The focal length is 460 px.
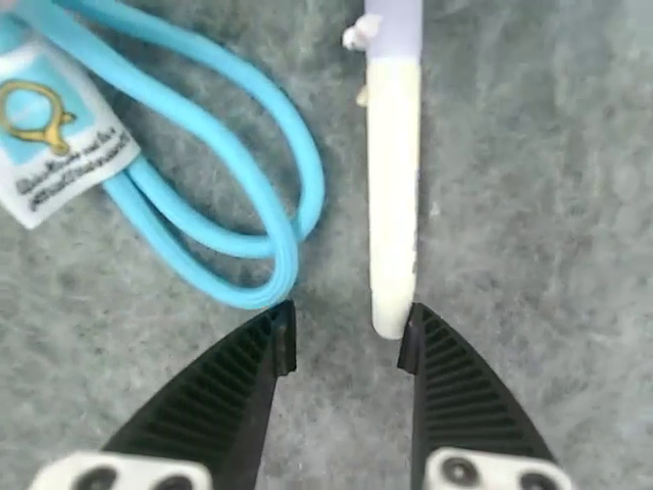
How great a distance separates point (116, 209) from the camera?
118mm

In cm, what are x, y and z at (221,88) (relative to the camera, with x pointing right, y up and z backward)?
(-2.7, 3.8, -11.2)

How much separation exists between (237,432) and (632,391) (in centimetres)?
14.0

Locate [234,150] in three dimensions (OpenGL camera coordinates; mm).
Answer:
(-24, 22, -108)

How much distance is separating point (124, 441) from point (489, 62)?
0.383 ft

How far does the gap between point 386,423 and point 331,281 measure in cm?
5.4

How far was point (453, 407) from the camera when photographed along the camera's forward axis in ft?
0.299

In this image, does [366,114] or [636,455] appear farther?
[636,455]

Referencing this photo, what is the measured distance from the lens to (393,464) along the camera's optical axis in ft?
0.513

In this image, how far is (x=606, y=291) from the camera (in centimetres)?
14.4

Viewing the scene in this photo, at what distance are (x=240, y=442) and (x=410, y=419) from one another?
77 mm

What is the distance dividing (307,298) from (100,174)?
6.2 cm

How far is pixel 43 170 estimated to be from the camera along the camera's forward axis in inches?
4.06

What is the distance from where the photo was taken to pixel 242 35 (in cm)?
10.8

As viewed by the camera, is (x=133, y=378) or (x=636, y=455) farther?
(x=636, y=455)

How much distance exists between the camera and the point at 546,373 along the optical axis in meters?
0.151

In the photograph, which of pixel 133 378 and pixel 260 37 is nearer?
pixel 260 37

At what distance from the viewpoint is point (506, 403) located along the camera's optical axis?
0.092 m

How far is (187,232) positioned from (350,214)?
0.043 metres

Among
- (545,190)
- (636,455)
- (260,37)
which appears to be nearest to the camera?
(260,37)

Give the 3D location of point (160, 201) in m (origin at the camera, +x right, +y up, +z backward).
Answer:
(-0.043, 0.011, -0.113)

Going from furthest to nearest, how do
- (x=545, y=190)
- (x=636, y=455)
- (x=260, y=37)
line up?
(x=636, y=455)
(x=545, y=190)
(x=260, y=37)

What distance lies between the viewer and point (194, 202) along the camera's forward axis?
0.119m
